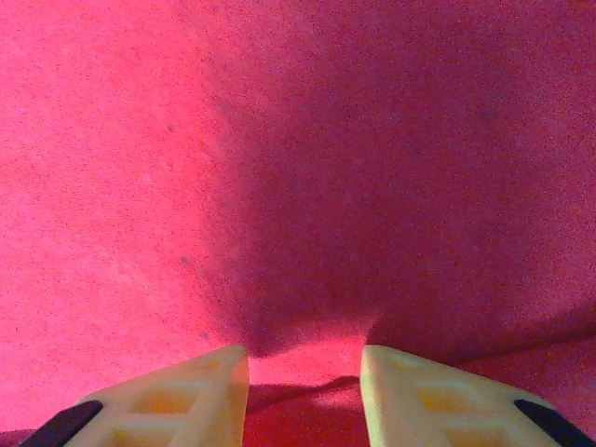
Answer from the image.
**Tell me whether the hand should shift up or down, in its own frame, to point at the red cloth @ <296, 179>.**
Shift up.

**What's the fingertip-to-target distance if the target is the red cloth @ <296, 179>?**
The red cloth @ <296, 179> is 4.7 centimetres away.

